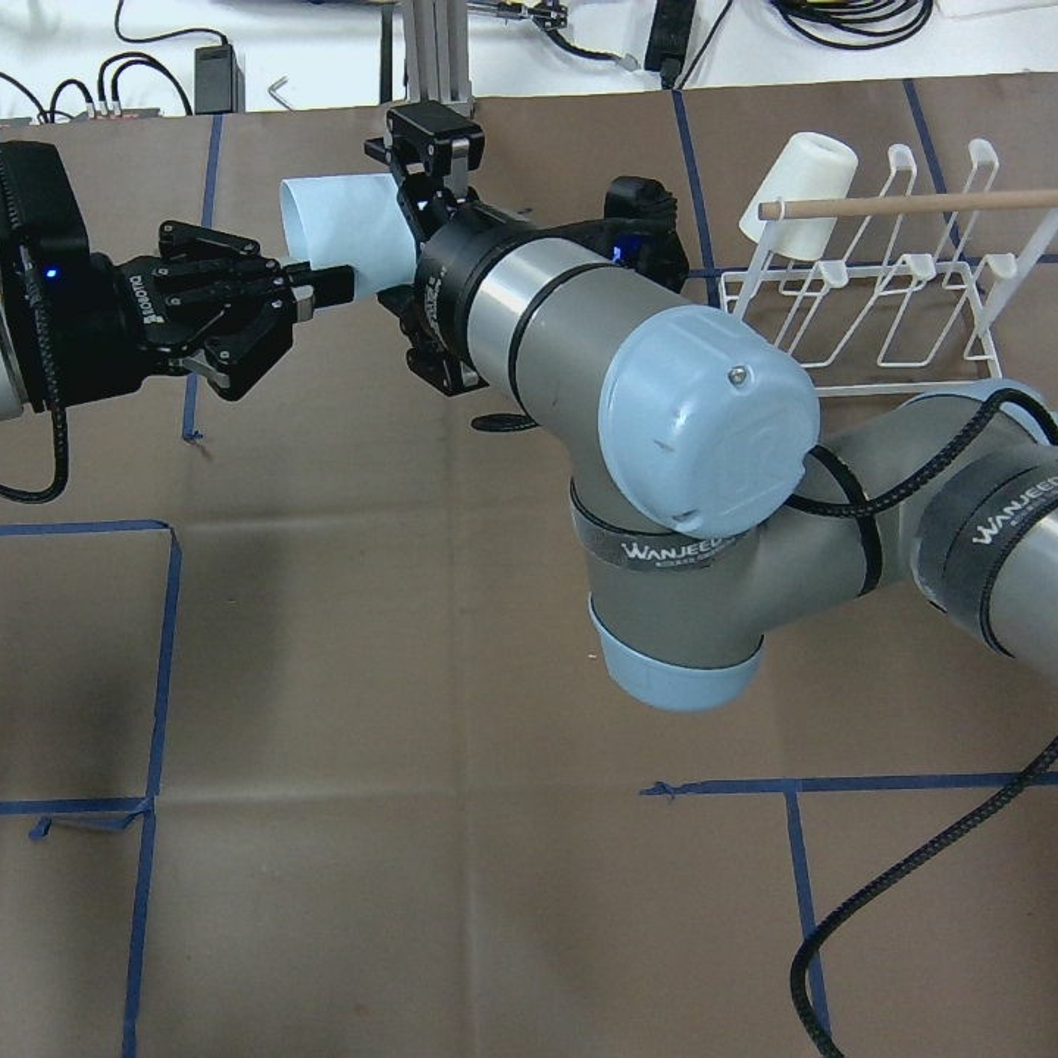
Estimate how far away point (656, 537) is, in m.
0.409
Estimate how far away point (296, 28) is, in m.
1.247
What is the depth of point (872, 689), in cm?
80.0
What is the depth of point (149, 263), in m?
0.558
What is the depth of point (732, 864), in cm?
75.5
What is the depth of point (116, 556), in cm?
88.9
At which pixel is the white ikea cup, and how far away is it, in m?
(811, 166), 0.819 m
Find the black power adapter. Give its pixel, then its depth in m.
(218, 78), 1.209 m
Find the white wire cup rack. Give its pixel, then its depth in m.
(913, 294), 0.950 m
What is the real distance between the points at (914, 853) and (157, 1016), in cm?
56.3
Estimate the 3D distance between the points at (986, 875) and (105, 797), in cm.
66.0
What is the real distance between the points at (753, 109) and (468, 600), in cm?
60.6
